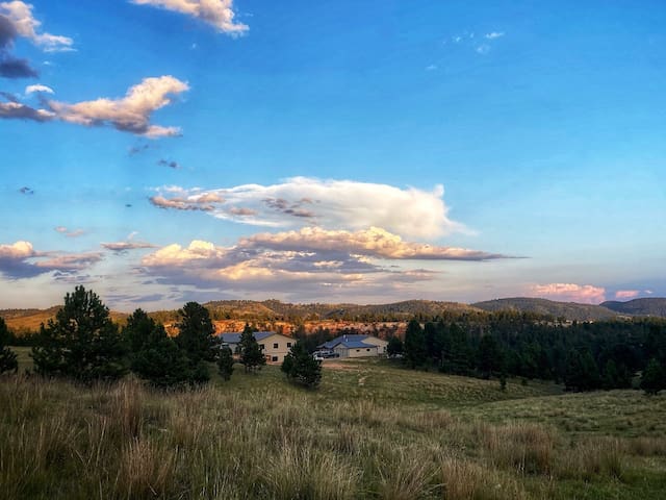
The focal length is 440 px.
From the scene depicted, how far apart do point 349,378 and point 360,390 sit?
6.75 metres

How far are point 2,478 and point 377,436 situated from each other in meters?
5.56

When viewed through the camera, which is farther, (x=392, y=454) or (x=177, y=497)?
(x=392, y=454)

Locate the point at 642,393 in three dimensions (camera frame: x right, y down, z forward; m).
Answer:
(31.60, 14.61, 44.50)

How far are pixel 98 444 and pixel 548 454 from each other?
22.1 ft

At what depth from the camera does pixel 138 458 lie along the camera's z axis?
13.2ft

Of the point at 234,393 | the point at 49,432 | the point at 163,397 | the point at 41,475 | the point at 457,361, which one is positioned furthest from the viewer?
the point at 457,361

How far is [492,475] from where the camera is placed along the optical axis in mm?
5281

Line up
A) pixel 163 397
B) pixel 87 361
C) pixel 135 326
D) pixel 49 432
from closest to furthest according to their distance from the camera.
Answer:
pixel 49 432
pixel 163 397
pixel 87 361
pixel 135 326

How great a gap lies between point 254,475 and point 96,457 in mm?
1661

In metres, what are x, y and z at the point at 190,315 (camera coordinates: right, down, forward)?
(-15.97, 7.31, 49.00)

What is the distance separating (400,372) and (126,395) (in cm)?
6809

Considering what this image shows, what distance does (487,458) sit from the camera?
6871 millimetres

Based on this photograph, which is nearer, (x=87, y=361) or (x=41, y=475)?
(x=41, y=475)

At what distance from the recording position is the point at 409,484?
452 cm

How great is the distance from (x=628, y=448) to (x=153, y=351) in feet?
92.1

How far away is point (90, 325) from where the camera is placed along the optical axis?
28250 mm

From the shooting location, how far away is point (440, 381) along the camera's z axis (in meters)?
62.9

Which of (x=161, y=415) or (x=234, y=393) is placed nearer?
(x=161, y=415)

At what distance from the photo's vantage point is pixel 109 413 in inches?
262

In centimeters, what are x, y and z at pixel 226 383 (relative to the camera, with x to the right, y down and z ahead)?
(-1172, 1469, 4791)

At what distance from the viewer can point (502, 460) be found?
22.5 ft

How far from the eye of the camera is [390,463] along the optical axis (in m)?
5.66
